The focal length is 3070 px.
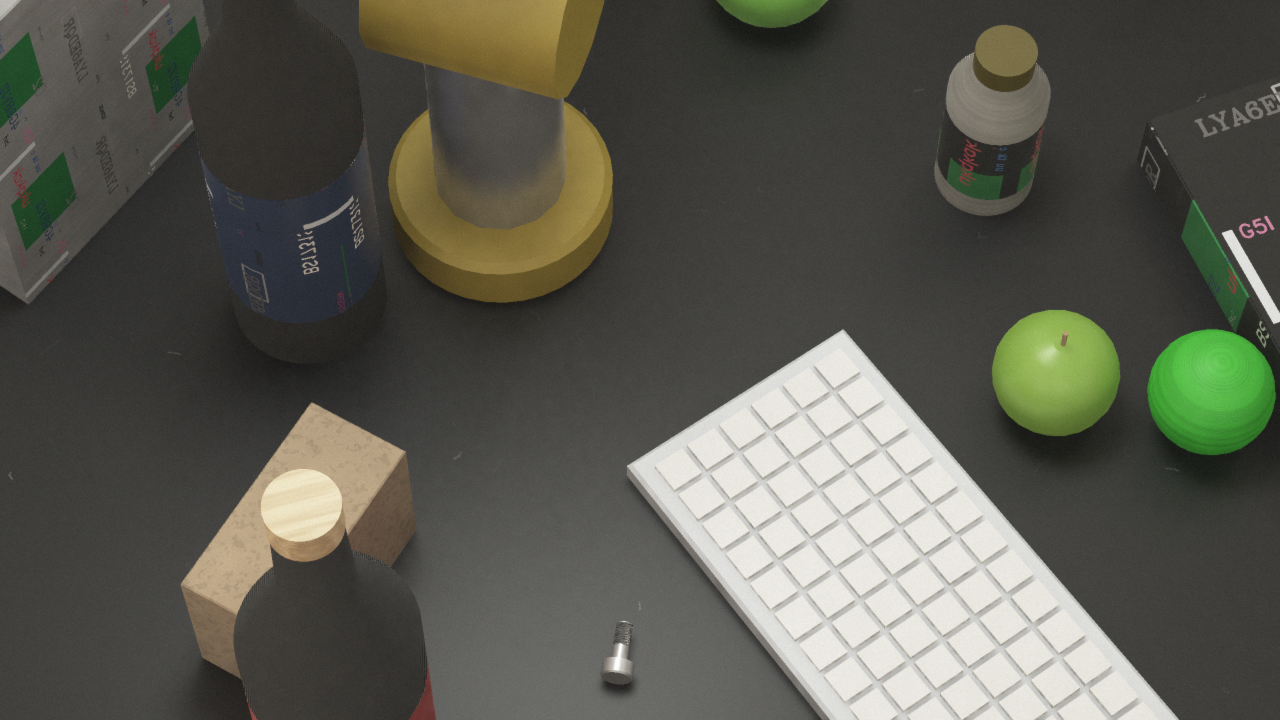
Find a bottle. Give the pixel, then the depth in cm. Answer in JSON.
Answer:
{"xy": [993, 124], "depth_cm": 148.4}

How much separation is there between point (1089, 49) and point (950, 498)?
285mm

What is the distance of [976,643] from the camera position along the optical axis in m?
1.418

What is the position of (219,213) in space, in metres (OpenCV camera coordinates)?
(-0.194, -0.068, 1.416)

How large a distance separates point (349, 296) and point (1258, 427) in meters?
0.436

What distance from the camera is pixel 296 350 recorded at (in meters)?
1.497

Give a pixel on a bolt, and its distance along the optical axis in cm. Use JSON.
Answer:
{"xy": [618, 659], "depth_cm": 141.5}

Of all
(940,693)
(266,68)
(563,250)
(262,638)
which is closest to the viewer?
(262,638)

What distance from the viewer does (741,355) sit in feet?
4.960

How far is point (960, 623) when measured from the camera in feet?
4.668

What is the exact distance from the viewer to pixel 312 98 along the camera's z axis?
4.388ft

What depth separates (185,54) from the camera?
1.523 meters

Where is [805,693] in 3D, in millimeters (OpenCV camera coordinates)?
(76, 154, 1416)

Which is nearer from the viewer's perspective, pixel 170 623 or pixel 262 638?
pixel 262 638

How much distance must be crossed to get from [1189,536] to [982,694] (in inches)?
5.46

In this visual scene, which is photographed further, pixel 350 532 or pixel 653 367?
pixel 653 367

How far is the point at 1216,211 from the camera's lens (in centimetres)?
151.2

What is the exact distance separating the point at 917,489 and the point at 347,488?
27.4 centimetres

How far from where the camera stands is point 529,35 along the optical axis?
4.406 ft
